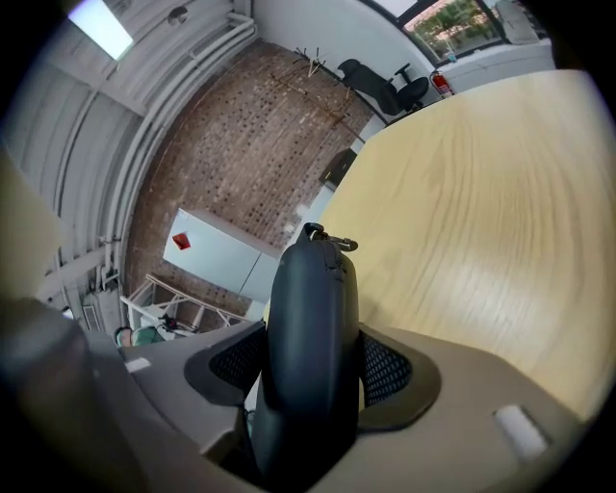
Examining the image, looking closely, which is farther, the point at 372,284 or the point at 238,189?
the point at 238,189

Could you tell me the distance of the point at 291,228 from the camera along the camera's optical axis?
1.94 meters

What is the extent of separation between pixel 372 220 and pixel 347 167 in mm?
1481

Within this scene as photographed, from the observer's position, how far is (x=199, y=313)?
5.602ft

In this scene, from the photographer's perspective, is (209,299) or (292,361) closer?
(292,361)

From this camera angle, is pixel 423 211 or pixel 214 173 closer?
pixel 423 211

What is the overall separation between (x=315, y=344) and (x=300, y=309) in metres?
0.02

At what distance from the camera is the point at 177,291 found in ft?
5.51

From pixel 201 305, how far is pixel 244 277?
1.23 m

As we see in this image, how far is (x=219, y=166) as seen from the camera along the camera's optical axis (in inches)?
57.29

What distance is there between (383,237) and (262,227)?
1.83 metres

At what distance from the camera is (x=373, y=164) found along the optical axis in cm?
27.1

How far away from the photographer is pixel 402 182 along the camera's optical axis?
0.17m

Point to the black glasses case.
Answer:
(308,309)

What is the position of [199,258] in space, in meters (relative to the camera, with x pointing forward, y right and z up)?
(1.166, -0.998, -0.074)

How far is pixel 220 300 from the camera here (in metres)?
2.00

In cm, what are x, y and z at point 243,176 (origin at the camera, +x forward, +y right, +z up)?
(157.8, -77.5, 89.7)

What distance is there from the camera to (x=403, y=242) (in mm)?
134
